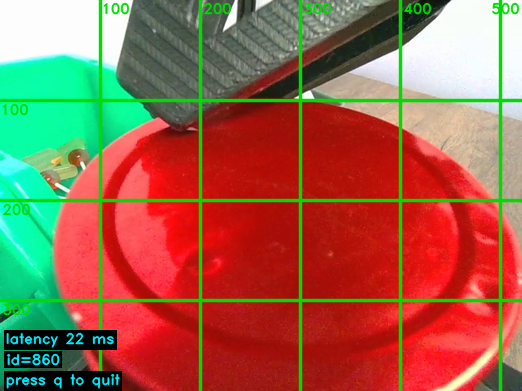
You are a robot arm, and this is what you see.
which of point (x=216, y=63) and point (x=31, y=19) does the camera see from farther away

Point (x=31, y=19).

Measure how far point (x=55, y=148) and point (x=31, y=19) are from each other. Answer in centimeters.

25.9 cm.

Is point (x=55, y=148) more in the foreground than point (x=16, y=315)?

Nope.

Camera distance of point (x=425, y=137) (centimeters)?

38.1 cm.

